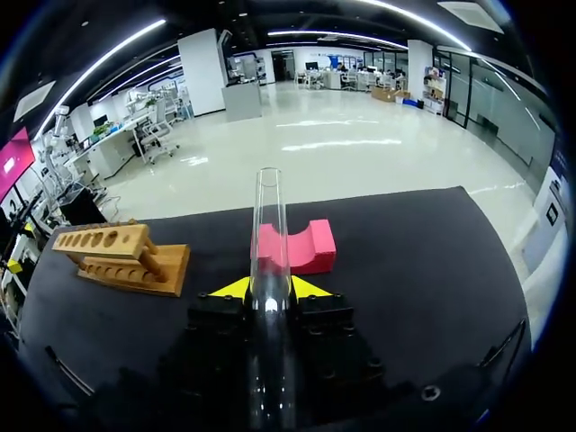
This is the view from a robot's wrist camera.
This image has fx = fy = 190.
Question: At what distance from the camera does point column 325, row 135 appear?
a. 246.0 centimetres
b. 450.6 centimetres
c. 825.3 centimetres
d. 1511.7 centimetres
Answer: a. 246.0 centimetres

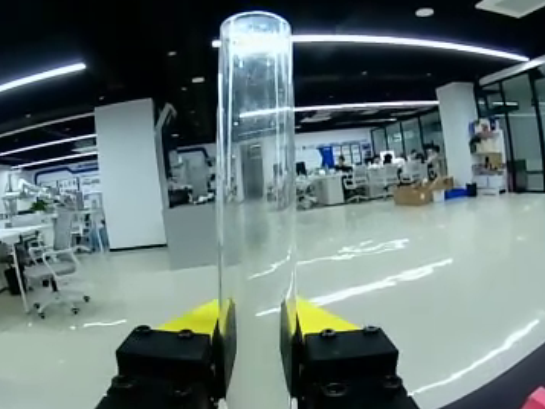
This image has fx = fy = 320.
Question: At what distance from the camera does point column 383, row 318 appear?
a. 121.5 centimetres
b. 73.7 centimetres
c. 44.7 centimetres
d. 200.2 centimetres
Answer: d. 200.2 centimetres

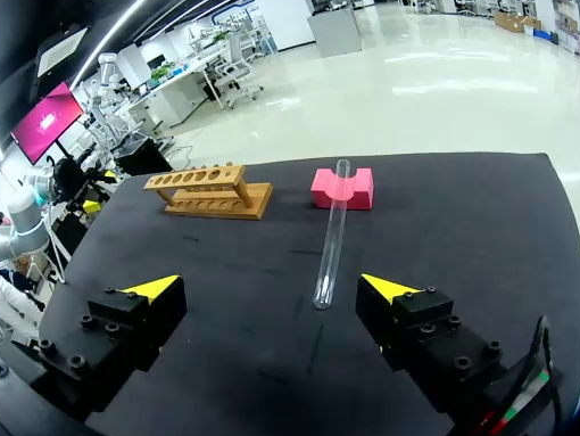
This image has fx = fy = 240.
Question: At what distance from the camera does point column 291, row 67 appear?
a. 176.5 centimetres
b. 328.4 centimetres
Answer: b. 328.4 centimetres

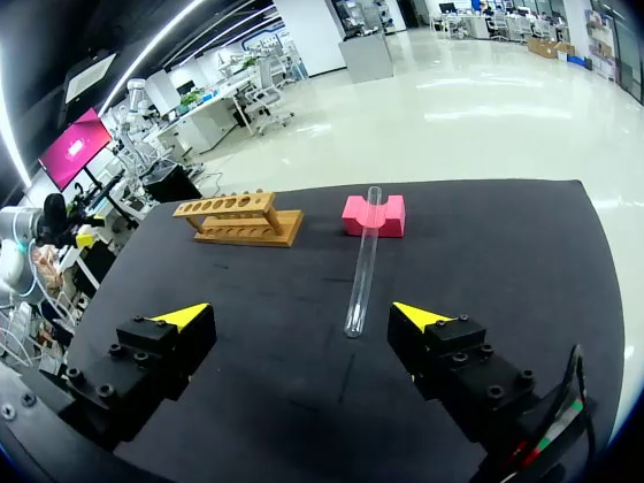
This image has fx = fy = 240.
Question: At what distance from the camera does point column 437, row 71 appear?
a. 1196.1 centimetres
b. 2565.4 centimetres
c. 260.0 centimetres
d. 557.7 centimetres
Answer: c. 260.0 centimetres

